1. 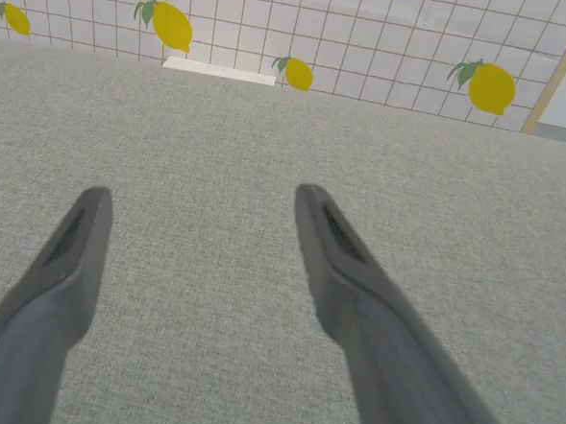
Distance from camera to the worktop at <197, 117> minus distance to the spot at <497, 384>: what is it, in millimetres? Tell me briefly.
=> Around 113 mm, I think.
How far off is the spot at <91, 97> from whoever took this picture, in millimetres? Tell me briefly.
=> Maybe 327 mm.
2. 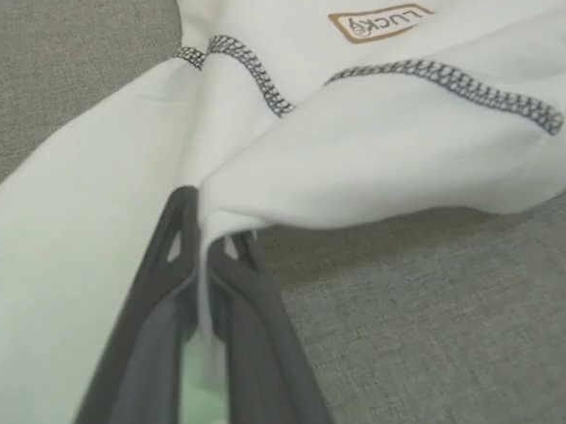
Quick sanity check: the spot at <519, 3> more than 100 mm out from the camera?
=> Yes
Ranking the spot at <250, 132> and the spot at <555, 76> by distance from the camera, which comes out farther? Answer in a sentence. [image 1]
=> The farther one is the spot at <555, 76>.
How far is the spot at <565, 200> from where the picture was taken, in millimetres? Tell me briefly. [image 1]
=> 336 mm, roughly.
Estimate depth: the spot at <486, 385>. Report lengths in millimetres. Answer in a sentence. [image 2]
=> The depth is 140 mm.
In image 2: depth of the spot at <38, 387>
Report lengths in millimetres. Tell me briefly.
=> About 124 mm.
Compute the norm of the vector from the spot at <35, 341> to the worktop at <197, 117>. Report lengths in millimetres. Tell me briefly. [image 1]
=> Straight line: 274 mm.
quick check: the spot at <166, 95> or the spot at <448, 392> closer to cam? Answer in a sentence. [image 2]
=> That would be the spot at <448, 392>.
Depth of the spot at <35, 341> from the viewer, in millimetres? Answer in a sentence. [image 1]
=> It's roughly 71 mm from the lens.
